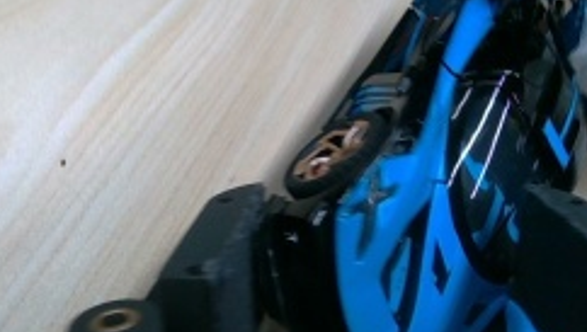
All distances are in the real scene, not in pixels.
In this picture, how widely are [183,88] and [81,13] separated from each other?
3.9cm

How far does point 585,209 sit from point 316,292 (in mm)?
45

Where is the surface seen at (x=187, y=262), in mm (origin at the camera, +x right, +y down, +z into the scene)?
(-14, 13, 71)

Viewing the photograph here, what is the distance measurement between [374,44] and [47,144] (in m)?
0.11

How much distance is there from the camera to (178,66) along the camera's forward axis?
0.515 feet

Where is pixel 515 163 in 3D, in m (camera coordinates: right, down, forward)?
(0.045, -0.001, 0.102)

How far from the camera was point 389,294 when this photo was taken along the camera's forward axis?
0.08 m

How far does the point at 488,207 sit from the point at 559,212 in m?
0.02

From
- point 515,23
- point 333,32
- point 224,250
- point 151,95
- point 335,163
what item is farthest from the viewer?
point 333,32

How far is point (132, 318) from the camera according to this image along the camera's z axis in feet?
0.21

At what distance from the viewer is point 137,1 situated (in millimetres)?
169

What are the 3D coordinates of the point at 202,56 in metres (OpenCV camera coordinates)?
(-0.027, -0.032, 0.162)

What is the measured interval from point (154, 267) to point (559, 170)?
0.09m

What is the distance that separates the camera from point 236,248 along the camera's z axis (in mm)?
78

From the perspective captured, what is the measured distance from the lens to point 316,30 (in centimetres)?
18.2

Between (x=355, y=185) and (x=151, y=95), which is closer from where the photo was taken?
(x=355, y=185)

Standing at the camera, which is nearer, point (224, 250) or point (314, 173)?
point (224, 250)

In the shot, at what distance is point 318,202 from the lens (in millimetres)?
88

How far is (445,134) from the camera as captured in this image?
3.73 inches

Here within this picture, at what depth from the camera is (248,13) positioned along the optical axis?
178 mm

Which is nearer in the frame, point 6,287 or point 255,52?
point 6,287

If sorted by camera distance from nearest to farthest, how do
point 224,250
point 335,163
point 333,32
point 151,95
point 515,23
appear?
point 224,250, point 335,163, point 515,23, point 151,95, point 333,32
